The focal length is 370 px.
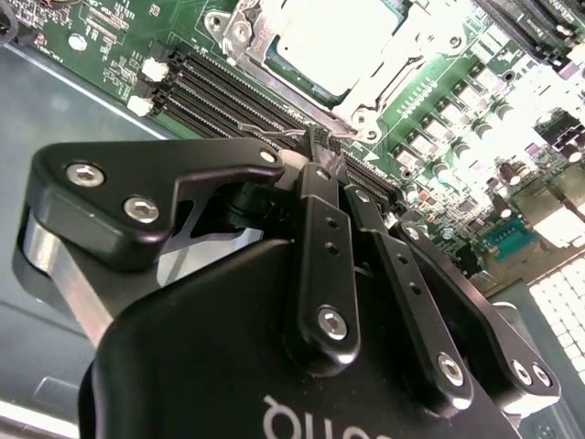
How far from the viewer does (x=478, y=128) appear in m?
0.187

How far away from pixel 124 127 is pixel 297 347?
0.544 feet

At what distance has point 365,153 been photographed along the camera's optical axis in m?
0.203

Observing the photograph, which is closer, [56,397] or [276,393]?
[276,393]

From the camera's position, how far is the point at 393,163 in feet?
0.673

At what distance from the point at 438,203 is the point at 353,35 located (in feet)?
0.366

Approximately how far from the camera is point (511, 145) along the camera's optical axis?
19.3 cm

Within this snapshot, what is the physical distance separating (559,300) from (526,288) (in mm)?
19

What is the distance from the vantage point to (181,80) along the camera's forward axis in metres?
0.180

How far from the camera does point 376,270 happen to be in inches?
3.95

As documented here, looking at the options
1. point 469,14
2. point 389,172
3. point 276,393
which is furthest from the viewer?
point 389,172

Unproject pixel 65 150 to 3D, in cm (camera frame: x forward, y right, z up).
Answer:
(7.5, -4.8, 1.5)

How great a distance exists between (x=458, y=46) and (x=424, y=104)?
3.0cm

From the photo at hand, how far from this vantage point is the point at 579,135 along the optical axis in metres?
0.179

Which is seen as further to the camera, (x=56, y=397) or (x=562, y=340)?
(x=562, y=340)

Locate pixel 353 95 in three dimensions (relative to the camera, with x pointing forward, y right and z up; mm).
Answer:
(176, 30, 60)

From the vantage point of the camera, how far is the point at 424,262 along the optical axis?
0.118 metres

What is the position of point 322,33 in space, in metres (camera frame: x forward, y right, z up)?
(0.160, 0.013, 0.082)

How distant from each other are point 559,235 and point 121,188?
21.1 cm

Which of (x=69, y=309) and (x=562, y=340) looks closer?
(x=69, y=309)

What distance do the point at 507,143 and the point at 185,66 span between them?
172 mm

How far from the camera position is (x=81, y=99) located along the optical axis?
181 millimetres

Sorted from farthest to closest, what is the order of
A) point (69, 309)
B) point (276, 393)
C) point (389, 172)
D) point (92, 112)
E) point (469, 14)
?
point (389, 172) → point (92, 112) → point (469, 14) → point (69, 309) → point (276, 393)
